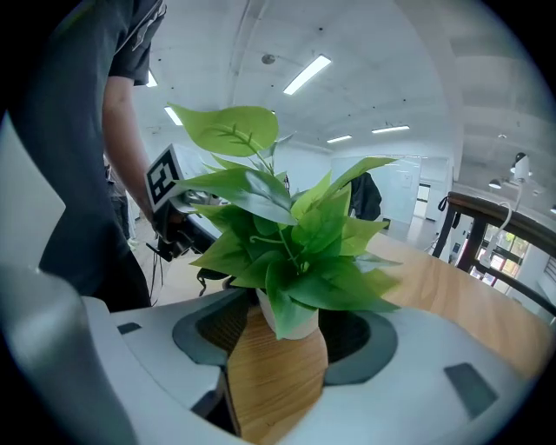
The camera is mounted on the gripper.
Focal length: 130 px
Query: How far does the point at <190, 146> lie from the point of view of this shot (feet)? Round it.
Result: Looks like 12 feet.
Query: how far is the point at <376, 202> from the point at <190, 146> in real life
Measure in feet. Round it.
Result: Roughly 17 feet in a straight line.
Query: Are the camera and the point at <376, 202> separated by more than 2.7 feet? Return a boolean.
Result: True
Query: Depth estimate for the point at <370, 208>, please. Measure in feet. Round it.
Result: Somewhere near 5 feet.
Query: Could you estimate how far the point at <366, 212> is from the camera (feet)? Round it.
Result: About 5 feet.
